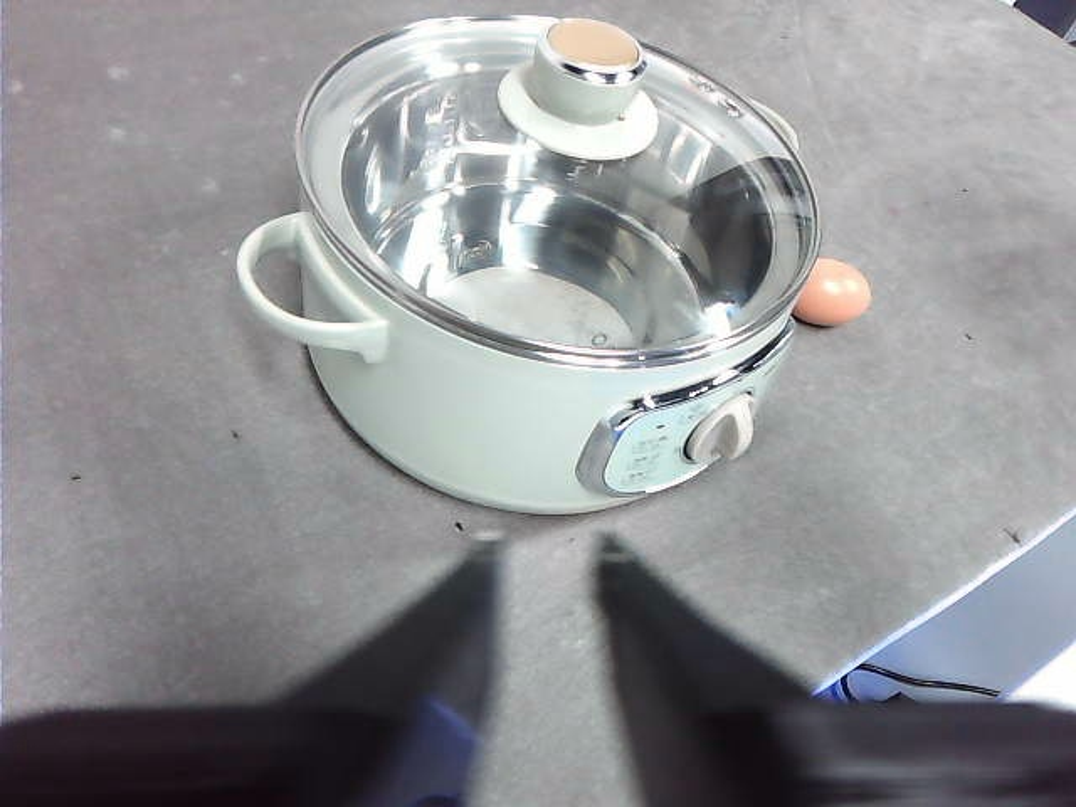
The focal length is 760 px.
Turned a quarter turn counterclockwise, would the egg seen at (834, 295) sit above the lid in the picture?

yes

If a box is put right beside the lid on its left-hand side in the picture, is it horizontally closer to the egg seen at (834, 295) than the lid is?

no

